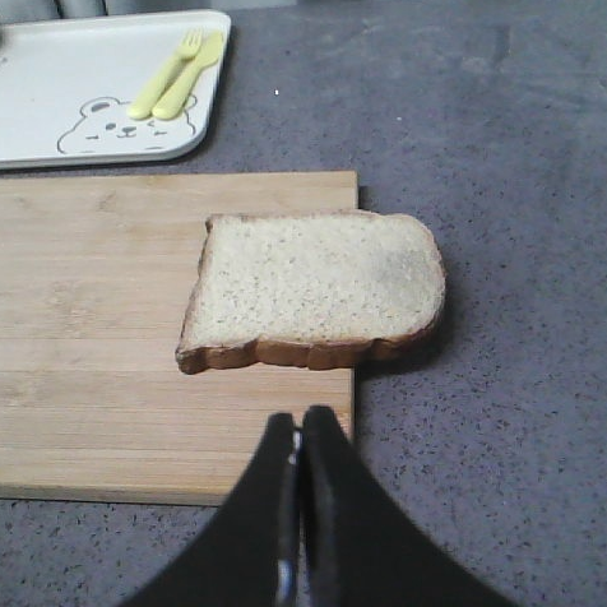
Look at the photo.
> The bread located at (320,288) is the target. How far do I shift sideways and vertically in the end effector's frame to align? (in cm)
0.9cm to the right; 4.8cm down
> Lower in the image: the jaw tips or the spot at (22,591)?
the spot at (22,591)
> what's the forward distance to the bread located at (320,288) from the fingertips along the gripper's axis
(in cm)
around 21.6cm
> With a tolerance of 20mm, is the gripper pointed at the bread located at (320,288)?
no
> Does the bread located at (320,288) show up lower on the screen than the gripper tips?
no
